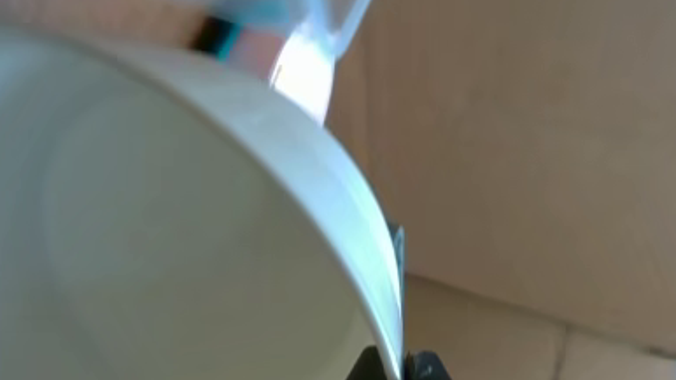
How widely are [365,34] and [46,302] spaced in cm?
60.7

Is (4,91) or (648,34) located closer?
(4,91)

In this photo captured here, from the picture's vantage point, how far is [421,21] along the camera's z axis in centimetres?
63.9

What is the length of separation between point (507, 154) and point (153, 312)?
721mm

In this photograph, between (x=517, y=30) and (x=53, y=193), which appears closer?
(x=53, y=193)

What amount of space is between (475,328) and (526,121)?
26.64 inches

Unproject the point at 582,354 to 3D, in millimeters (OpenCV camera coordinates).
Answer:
(541, 365, 1217)

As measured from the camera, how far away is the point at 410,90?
0.747m

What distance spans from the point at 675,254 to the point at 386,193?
0.486 meters

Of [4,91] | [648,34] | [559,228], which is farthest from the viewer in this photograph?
[559,228]

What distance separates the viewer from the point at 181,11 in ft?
1.032

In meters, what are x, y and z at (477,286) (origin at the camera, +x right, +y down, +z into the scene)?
(0.309, 0.212, 1.238)

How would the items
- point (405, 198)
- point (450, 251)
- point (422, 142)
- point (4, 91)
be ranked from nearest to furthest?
point (4, 91), point (422, 142), point (405, 198), point (450, 251)

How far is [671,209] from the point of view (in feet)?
2.476

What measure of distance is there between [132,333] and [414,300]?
1.201 meters

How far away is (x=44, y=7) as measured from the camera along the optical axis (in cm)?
22.9

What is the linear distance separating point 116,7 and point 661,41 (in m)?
0.506

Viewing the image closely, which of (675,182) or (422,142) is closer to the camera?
(675,182)

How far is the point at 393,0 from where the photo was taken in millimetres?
626

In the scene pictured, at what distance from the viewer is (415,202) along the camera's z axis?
100.1cm

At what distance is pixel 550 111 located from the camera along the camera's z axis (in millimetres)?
682

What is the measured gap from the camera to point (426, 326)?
1268mm

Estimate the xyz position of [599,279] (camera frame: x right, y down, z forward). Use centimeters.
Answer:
(48.4, 16.6, 101.0)
